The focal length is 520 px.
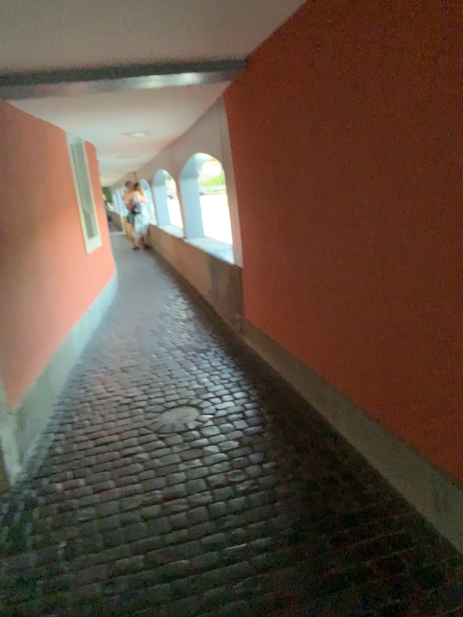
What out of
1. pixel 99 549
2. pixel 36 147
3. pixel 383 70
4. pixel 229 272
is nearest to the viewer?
pixel 383 70

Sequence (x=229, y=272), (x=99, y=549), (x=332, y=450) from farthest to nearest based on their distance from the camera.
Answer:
(x=229, y=272), (x=332, y=450), (x=99, y=549)

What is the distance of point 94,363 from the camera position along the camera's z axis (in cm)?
412

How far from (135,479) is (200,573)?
0.71 metres

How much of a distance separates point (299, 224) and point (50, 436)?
187 centimetres

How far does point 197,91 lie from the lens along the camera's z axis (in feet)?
12.3

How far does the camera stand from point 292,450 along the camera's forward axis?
2570mm

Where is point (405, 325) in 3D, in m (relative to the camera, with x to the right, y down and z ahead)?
(0.66, 0.09, 1.95)

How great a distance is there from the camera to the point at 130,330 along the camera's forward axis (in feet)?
16.2

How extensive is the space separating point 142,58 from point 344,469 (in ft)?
7.86

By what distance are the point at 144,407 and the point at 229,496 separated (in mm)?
1142

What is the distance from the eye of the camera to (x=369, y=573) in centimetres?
176

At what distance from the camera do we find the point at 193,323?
498cm

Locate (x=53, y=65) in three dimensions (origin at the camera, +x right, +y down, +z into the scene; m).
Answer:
(-0.97, -1.29, 2.81)

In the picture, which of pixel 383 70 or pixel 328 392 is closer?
pixel 383 70

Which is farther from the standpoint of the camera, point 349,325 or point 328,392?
point 328,392

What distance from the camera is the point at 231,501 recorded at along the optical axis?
2219mm

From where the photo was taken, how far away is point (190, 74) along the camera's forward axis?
3.13 metres

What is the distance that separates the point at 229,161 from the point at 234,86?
0.61 metres

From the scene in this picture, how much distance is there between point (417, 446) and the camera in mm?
1997

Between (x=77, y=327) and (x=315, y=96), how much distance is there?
329 cm

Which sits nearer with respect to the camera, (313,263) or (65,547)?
(65,547)

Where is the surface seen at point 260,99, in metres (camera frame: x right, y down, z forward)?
(0.18, -1.22, 3.09)
